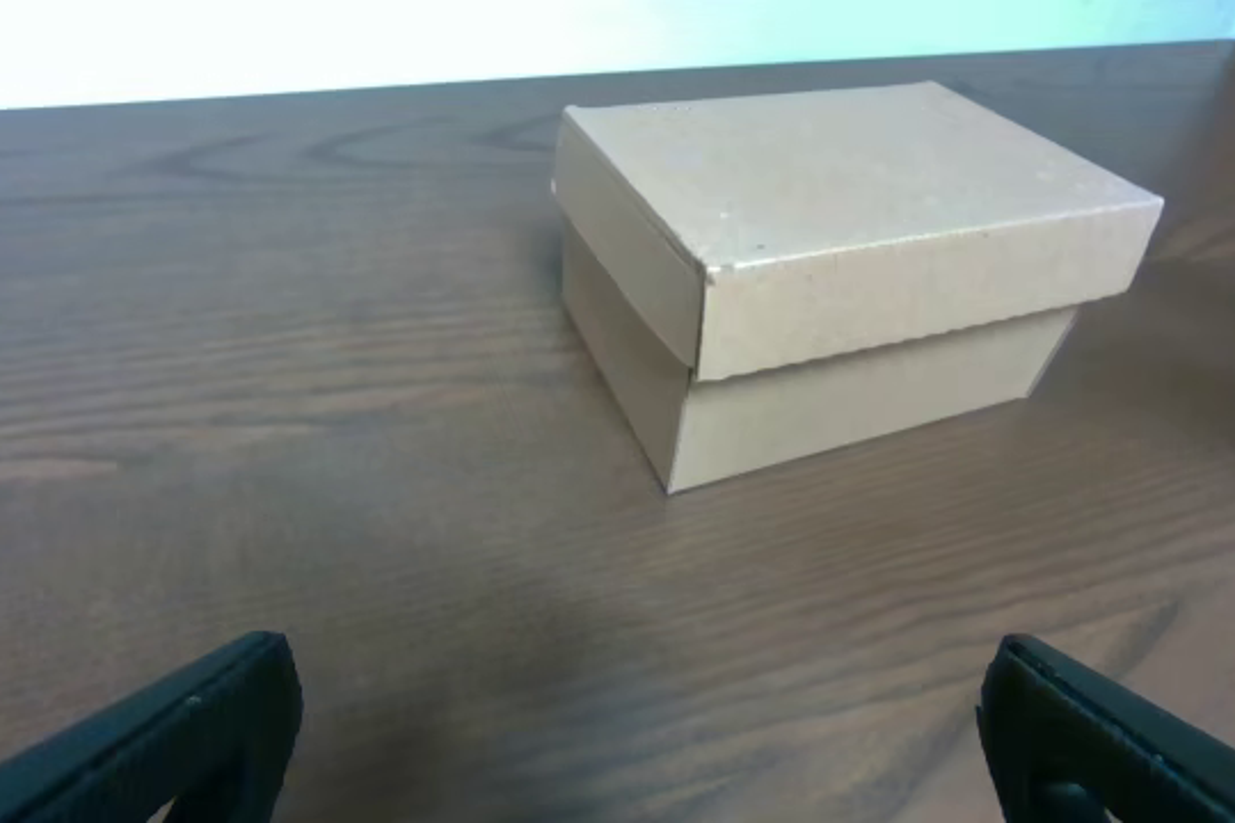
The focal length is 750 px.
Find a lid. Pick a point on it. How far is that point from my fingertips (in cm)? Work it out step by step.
Where the fingertips would meet: pixel (627, 675), depth ≈ 9.5 cm
Lid: pixel (819, 225), depth ≈ 24.0 cm
Forward = object depth − fingertip depth = 24.0 − 9.5 = 14.5 cm
Right of the fingertips ≈ 6.1 cm
Down from the fingertips ≈ -9.4 cm
Straight-line distance = √(forward² + right² + down²) = √(14.5² + 6.1² + (-9.4)²) = 18.3 cm
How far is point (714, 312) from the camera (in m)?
0.225
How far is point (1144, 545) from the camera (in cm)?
29.4
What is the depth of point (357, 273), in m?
0.381
